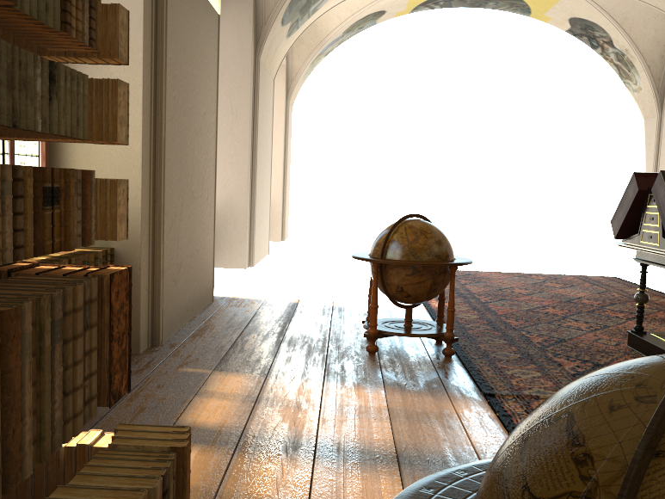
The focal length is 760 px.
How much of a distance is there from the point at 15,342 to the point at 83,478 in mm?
734

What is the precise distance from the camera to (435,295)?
7.97 metres

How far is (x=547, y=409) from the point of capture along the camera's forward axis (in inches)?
58.3

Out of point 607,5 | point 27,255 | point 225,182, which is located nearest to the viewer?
point 27,255

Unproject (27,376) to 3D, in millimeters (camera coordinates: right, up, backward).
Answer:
(-983, -408, -2431)

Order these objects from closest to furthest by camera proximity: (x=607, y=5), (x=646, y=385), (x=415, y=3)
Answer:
(x=646, y=385) → (x=607, y=5) → (x=415, y=3)

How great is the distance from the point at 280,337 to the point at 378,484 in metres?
4.23

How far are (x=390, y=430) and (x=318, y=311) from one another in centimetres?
514

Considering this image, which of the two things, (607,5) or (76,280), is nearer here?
(76,280)

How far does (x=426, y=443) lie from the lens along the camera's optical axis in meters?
5.08

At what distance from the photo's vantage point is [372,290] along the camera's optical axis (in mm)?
7759

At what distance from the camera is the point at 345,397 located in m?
6.13

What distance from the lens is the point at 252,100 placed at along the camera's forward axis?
15.3 metres

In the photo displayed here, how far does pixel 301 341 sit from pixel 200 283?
2.17m

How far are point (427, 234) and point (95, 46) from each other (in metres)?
5.21

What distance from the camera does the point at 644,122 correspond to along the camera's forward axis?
2406 cm

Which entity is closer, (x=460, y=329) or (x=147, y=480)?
(x=147, y=480)

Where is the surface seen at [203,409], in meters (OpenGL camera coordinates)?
(-0.96, -1.19, -5.65)

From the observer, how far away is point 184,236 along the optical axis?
8841 mm

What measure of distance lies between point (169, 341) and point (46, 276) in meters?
4.97

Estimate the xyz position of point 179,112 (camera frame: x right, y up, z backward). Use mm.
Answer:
(-1670, 1493, -8353)

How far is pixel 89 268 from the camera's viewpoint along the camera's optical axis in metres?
3.47

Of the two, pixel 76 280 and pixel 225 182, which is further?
pixel 225 182
